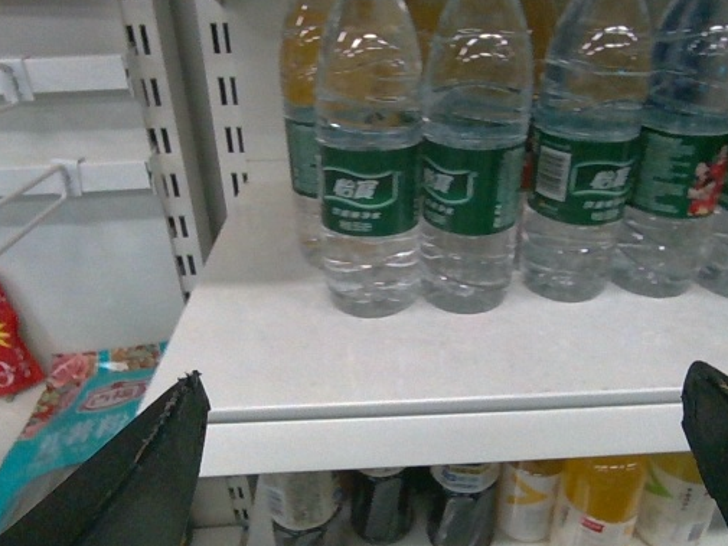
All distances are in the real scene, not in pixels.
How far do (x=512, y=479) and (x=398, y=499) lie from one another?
0.105 meters

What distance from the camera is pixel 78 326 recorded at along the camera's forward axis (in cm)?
69.2

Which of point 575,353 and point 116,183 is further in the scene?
point 116,183

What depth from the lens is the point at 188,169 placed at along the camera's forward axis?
615 mm

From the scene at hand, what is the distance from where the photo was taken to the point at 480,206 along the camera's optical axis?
1.107 feet

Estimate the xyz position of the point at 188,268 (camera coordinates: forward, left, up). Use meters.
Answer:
(0.668, 0.199, 0.004)

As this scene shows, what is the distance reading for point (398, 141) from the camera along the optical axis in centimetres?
32.6

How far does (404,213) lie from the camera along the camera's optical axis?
348mm

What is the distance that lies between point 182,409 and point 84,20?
54.7 cm

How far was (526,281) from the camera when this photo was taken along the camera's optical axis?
0.403 metres

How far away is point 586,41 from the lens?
1.034 feet

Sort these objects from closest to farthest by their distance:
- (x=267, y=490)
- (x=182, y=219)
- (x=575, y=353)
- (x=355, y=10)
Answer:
(x=355, y=10)
(x=575, y=353)
(x=267, y=490)
(x=182, y=219)

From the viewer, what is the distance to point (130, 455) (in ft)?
0.259

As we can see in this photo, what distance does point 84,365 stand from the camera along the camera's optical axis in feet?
2.274

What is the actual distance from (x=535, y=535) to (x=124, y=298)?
20.03 inches

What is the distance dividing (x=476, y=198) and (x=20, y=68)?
1.410ft

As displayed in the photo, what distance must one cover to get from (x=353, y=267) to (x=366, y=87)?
0.364 feet

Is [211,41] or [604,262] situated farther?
[211,41]

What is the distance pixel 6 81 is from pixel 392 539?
54.4 cm

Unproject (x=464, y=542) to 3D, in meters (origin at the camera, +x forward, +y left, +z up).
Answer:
(0.522, -0.092, -0.247)

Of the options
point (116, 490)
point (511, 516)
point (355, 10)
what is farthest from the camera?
point (511, 516)

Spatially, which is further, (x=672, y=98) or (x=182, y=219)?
(x=182, y=219)

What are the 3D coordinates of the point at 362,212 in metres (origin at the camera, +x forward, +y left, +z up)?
(0.342, 0.000, 0.035)
